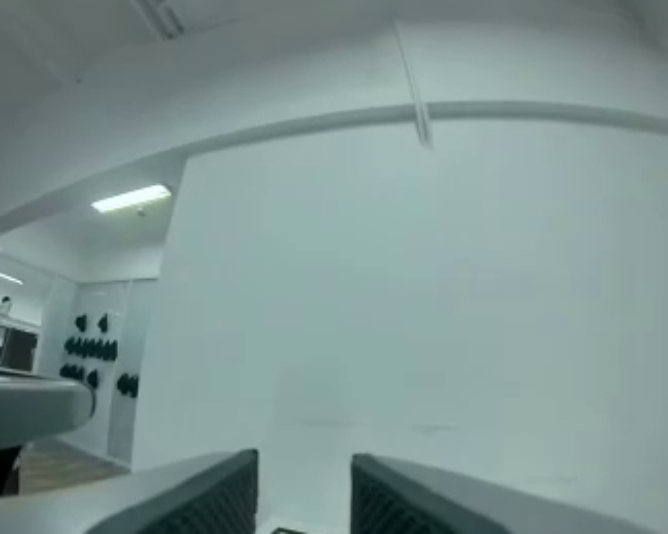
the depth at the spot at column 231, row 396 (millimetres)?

About 870 millimetres.

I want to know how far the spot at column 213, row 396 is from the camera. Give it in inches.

About 34.7 inches.

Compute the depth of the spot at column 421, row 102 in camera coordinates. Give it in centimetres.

About 111.6 centimetres.

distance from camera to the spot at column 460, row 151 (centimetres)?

About 106.3 centimetres.

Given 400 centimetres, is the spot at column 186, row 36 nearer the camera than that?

Yes.

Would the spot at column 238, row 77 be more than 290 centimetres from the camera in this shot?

No.

